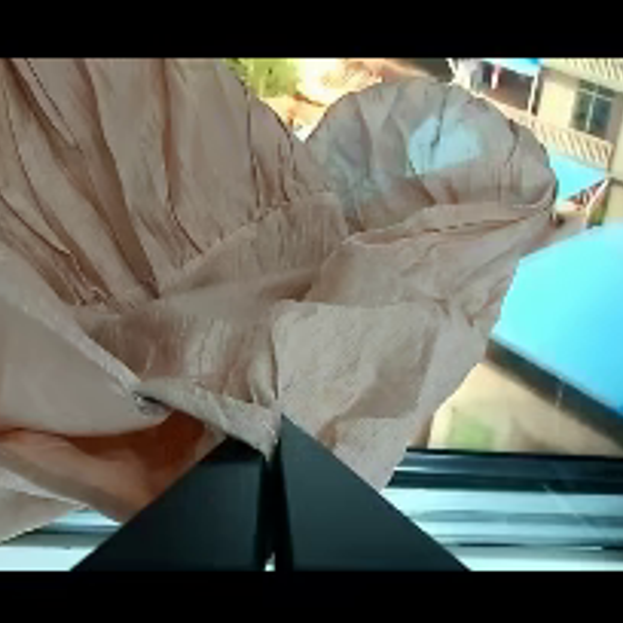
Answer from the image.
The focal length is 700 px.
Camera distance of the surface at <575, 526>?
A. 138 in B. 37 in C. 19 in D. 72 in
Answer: C.
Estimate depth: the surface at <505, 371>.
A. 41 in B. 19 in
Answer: B.
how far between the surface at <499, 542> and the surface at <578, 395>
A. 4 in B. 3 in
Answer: A.
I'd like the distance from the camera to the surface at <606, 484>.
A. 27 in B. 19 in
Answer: B.
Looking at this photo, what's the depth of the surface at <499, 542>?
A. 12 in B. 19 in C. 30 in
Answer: B.
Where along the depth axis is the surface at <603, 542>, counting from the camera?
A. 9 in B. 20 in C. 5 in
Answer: B.
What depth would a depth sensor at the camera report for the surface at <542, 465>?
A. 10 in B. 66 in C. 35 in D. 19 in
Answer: D.
